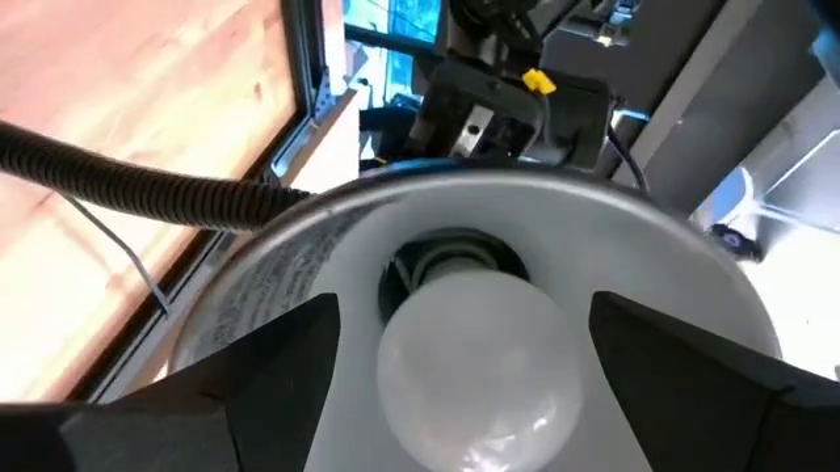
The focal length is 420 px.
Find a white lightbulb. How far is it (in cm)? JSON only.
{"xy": [479, 384], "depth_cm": 11.4}
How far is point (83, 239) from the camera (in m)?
0.34
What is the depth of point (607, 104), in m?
0.28
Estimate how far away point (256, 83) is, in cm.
52.4
